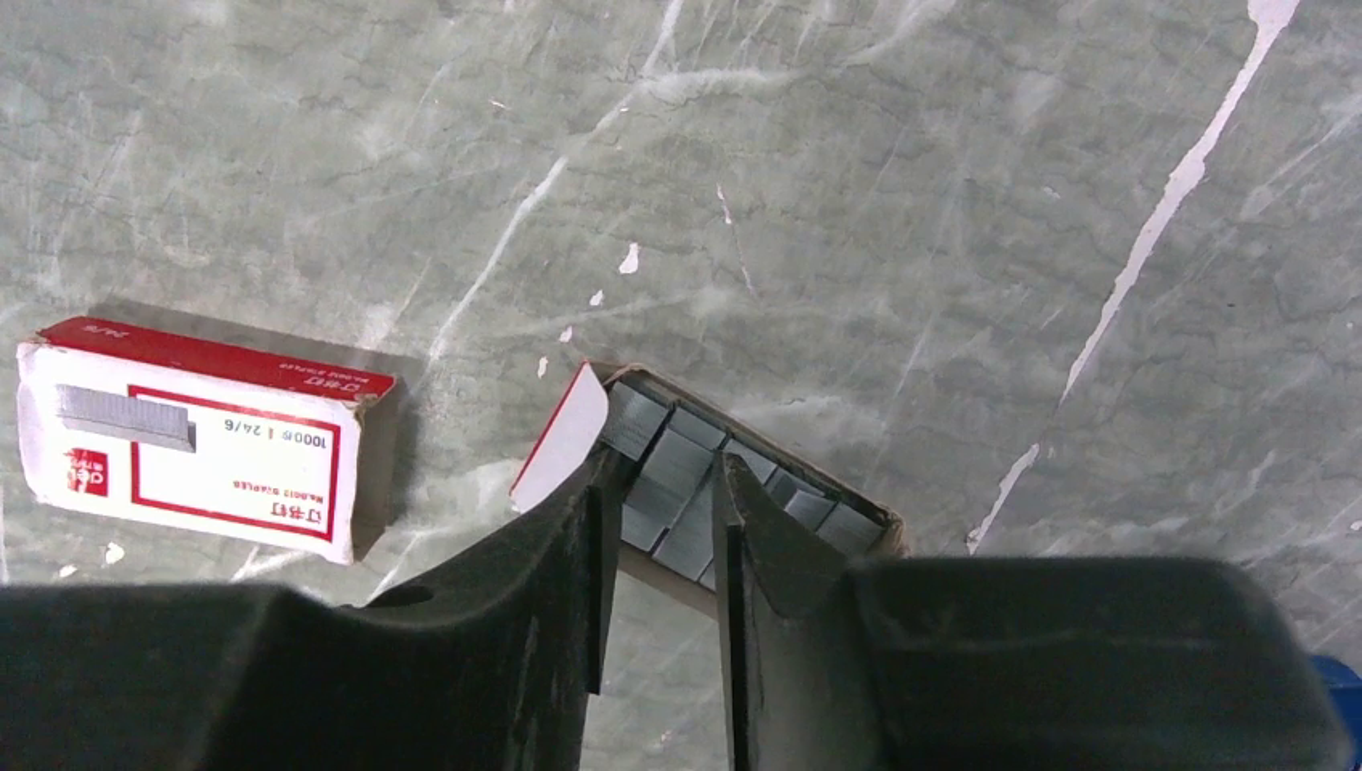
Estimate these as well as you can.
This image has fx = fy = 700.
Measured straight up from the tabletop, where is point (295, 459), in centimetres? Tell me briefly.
Measured up from the tabletop, point (295, 459) is at 1.6 centimeters.
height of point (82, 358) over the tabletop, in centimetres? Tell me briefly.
Point (82, 358) is 1.5 centimeters above the tabletop.
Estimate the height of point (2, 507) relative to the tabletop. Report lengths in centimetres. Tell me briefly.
Relative to the tabletop, the height of point (2, 507) is 0.0 centimeters.
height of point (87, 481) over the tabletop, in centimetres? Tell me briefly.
Relative to the tabletop, the height of point (87, 481) is 1.5 centimeters.
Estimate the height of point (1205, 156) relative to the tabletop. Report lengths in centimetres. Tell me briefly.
Relative to the tabletop, the height of point (1205, 156) is 0.0 centimeters.
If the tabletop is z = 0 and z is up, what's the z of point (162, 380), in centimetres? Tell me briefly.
Relative to the tabletop, the height of point (162, 380) is 1.5 centimeters.
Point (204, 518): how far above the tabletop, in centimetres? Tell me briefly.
Relative to the tabletop, the height of point (204, 518) is 1.6 centimeters.
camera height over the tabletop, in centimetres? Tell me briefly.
The camera is 14.8 centimeters above the tabletop.
